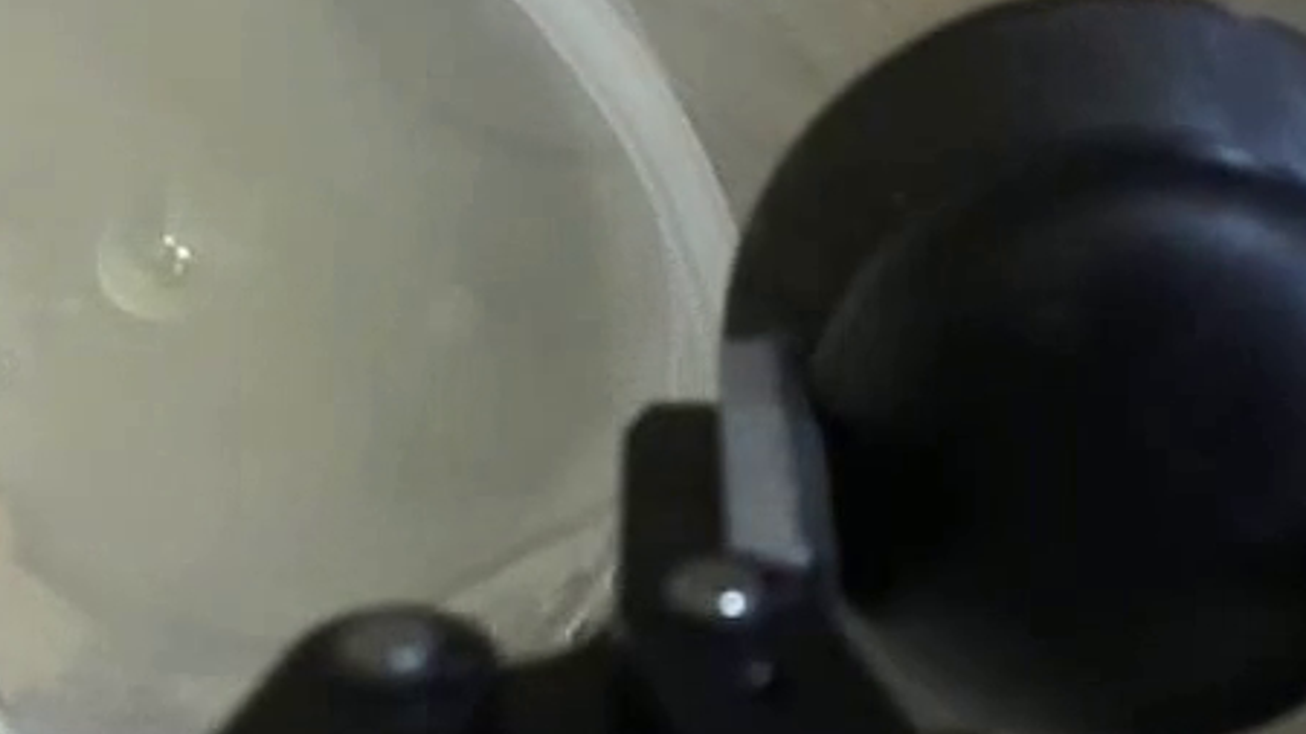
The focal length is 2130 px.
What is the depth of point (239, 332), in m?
0.403
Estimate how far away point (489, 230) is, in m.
0.389
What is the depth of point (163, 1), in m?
0.370
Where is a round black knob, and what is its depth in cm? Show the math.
Position in the image: (1139, 355)
Endpoints: (989, 10), (1288, 712)
Apparent size = √((1288 - 989)² + (712 - 10)²) = 763 px
Real size ≈ 5.8 cm
Distance = focal length × real size / apparent size = 2130 × 5.8 / 763 = 16.2 cm
